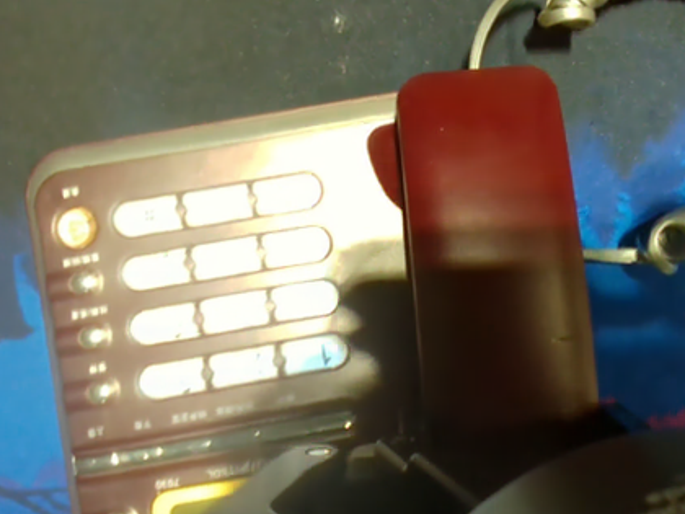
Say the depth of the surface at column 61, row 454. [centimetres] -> 29.2 centimetres, roughly.
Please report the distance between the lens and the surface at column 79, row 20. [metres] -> Its depth is about 0.270 metres.
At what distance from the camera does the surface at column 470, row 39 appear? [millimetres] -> 268 millimetres from the camera.
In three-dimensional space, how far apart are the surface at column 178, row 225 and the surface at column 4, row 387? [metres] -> Just about 0.102 metres.
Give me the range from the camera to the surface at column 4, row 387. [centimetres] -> About 28.9 centimetres.
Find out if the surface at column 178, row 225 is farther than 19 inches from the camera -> No.
